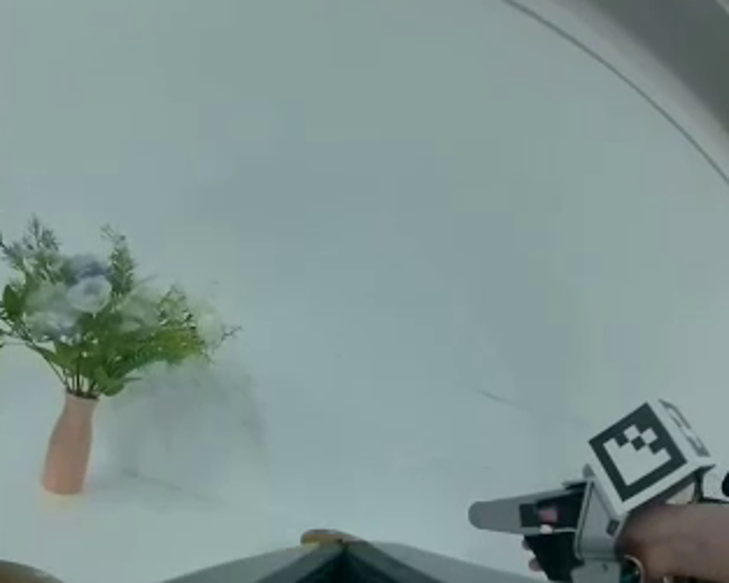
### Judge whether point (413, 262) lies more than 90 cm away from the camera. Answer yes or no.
no

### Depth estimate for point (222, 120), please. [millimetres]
about 625 mm

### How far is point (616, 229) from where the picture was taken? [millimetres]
about 800 mm

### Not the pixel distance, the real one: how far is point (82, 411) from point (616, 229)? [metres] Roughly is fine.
about 1.13 m

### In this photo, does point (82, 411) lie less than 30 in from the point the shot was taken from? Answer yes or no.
yes

